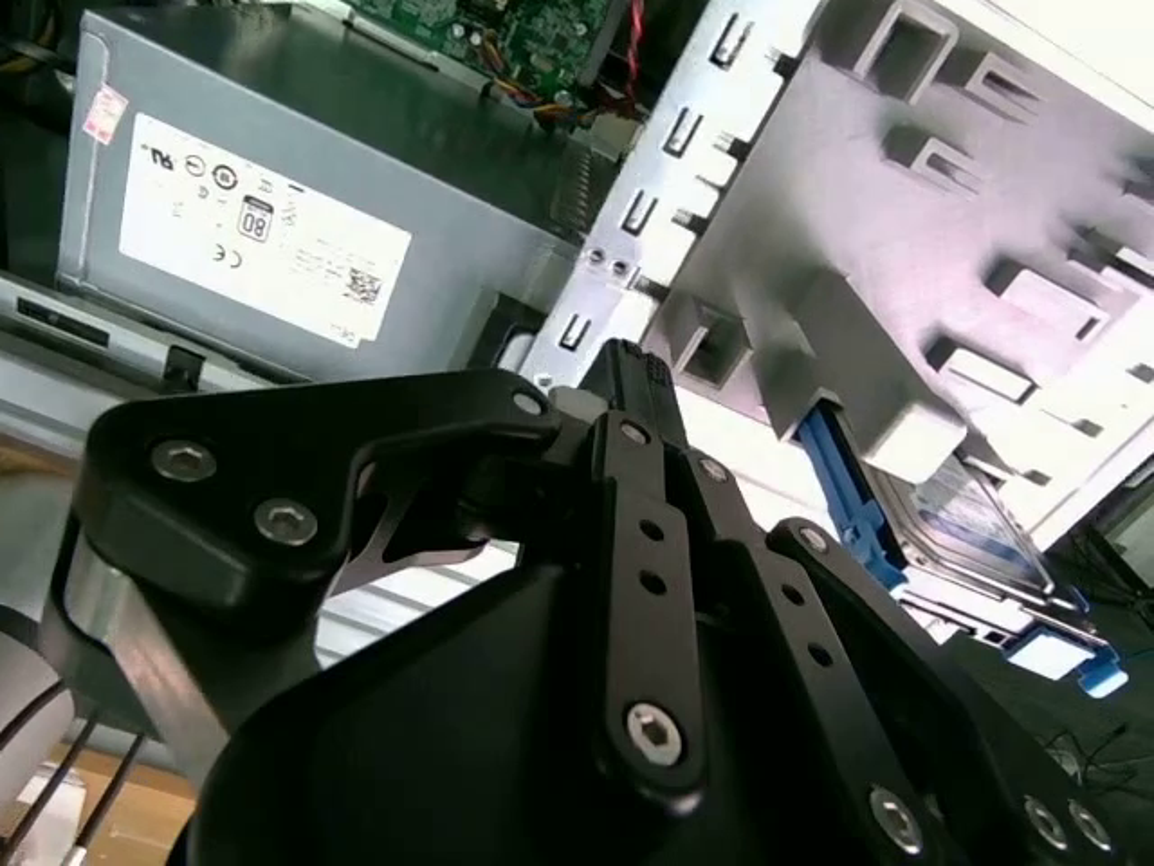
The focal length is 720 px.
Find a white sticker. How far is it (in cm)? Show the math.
Pixel: (219, 221)
Edges: (126, 180), (389, 295)
Size in pixels = √((389 − 126)² + (295 − 180)²) = 287 px
Physical size ≈ 7.8 cm
Depth = focal length × physical size ÷ size in pixels = 720 × 7.8 ÷ 287 = 19.6 cm
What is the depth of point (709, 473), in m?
0.126
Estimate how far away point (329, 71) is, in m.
0.234
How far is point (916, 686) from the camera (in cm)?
9.6
